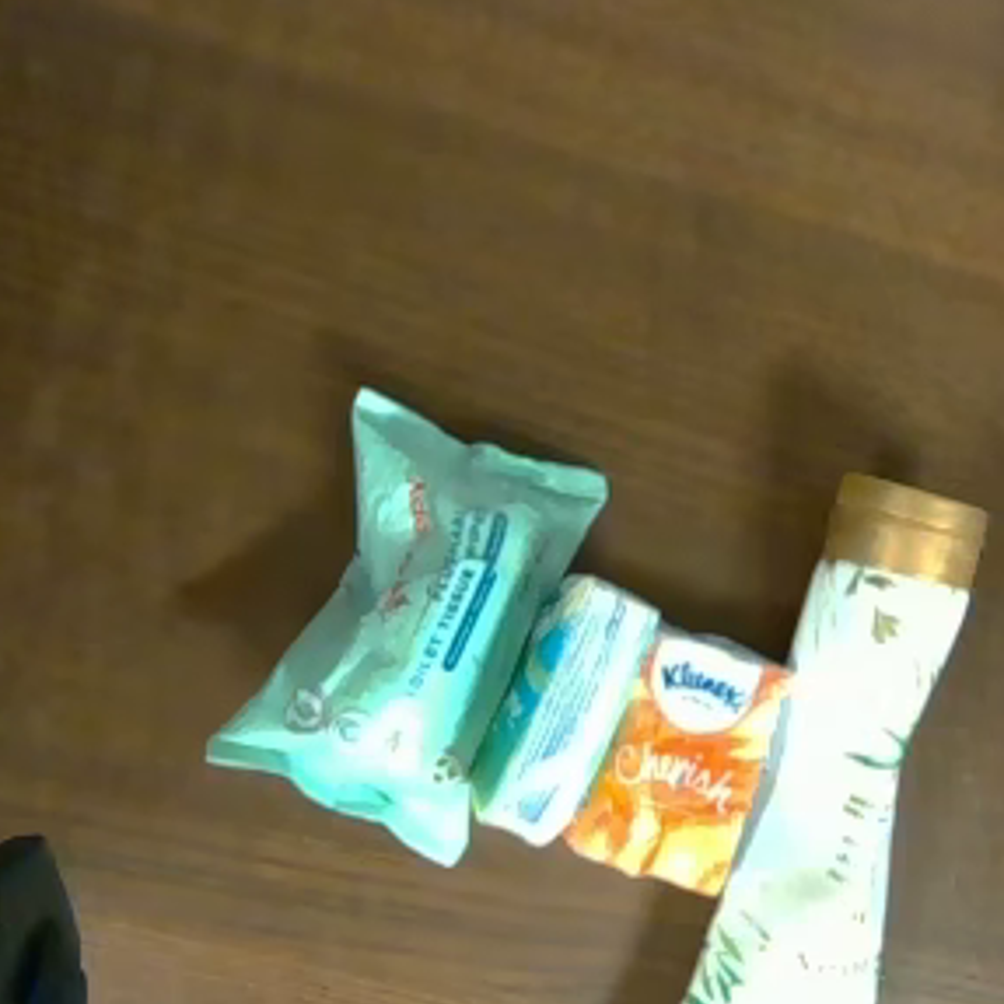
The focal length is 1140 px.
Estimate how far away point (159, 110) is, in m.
0.367
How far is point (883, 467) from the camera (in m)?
0.392
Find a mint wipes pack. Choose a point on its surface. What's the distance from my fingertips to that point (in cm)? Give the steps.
Where the fingertips would meet: pixel (633, 894), depth: about 9.5 cm
Mint wipes pack: pixel (365, 718), depth: about 31.9 cm
Forward = object depth - fingertip depth = 31.9 - 9.5 = 22.4 cm
Right of the fingertips: about -7.8 cm
Down from the fingertips: about 3.0 cm
Distance = sqrt(forward^2 + right^2 + down^2) = sqrt(22.4^2 + (-7.8)^2 + 3.0^2) = 23.9 cm
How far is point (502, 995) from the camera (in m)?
0.364
